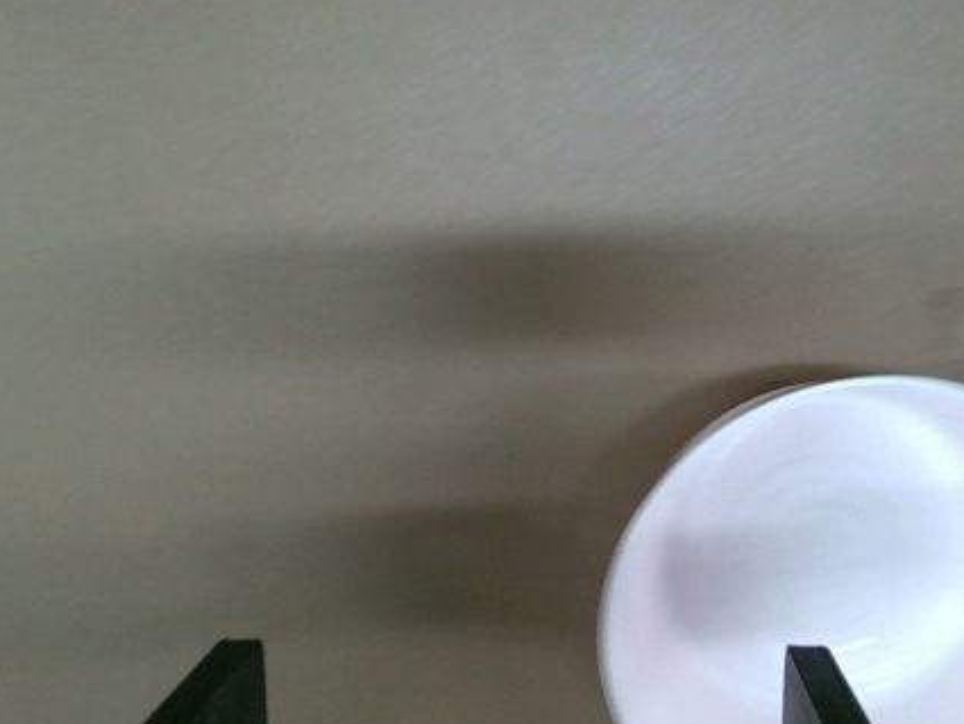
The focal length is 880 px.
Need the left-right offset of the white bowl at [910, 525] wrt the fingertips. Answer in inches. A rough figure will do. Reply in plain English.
4 inches right or so.
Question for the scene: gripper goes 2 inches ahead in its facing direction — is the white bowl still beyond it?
yes
